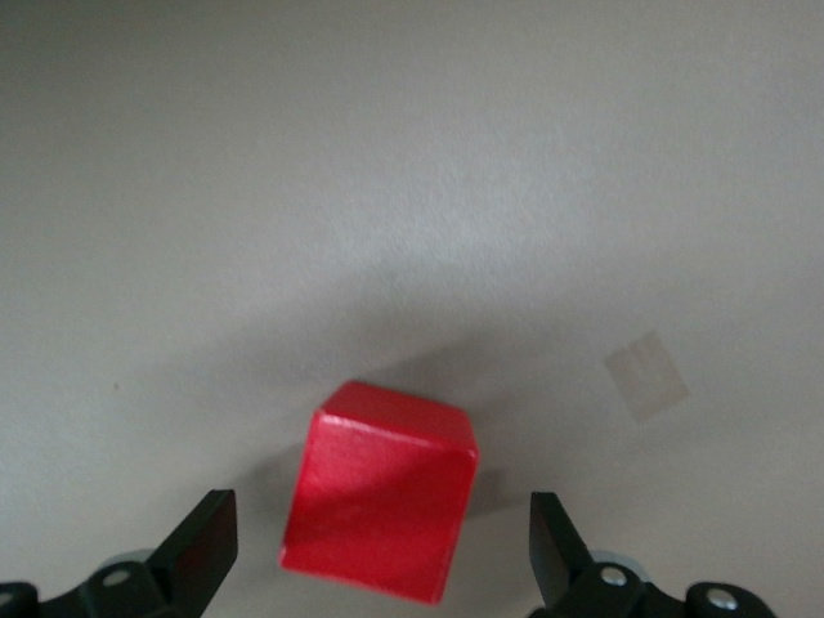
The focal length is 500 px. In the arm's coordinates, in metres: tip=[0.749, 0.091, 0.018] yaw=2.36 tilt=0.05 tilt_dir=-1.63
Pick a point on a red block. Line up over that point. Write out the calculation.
Red block: at (390, 457)
Spot straight below the gripper: (384, 503)
Gap right in the picture ≈ 0.004 m
Gap up in the picture ≈ 0.020 m
Picture right, in the arm's axes = (cos(yaw), sin(yaw)) = (cos(2.36), sin(2.36)) = (-0.710, 0.704)
Picture up, in the arm's axes = (-sin(yaw), cos(yaw)) = (-0.704, -0.710)
Move = gap right × picture right + gap up × picture up = 0.004 × (-0.710, 0.704) + 0.020 × (-0.704, -0.710) = (-0.017, -0.011) m
Target = tip + move = (0.749, 0.091) + (-0.017, -0.011) = (0.732, 0.080) m
Distance to move = √((-0.017)² + (-0.011)²) = 0.02025 m
Lined up before moving (within 0.02 m)? 0.02025 ≥ 0.02, so no
